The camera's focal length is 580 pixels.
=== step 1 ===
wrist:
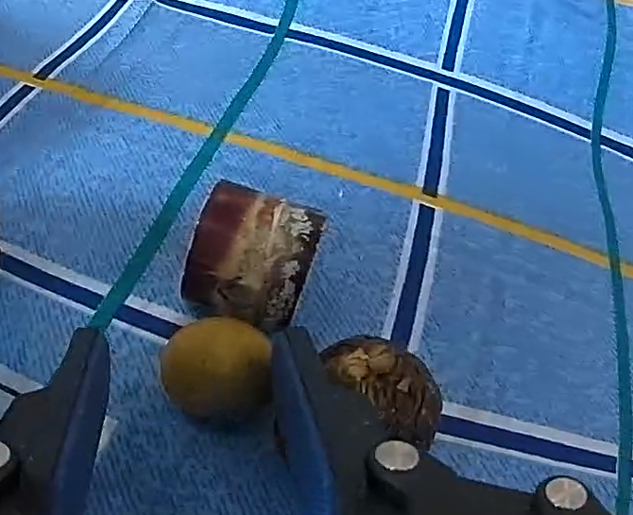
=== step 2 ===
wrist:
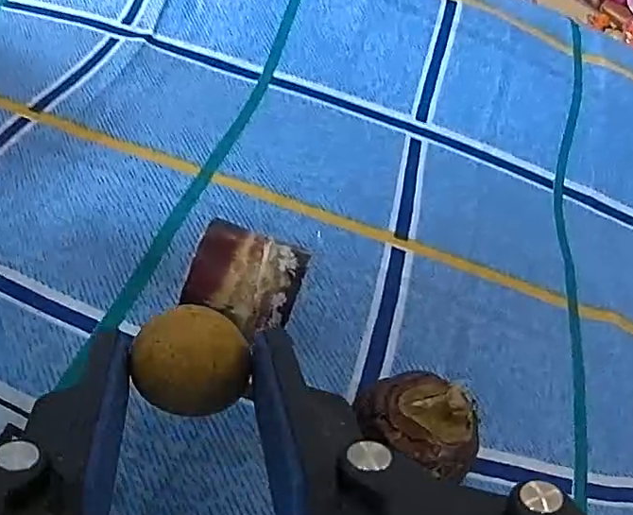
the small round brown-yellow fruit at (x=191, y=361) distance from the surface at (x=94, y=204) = 98 mm.
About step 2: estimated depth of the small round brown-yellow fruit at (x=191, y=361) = 115 mm.
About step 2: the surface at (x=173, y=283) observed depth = 177 mm.
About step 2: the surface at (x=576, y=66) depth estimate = 282 mm.
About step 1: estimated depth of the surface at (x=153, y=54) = 225 mm.
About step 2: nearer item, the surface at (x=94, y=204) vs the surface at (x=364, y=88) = The surface at (x=94, y=204).
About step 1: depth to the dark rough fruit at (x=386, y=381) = 119 mm.
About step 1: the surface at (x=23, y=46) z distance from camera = 213 mm.
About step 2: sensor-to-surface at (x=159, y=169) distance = 210 mm.
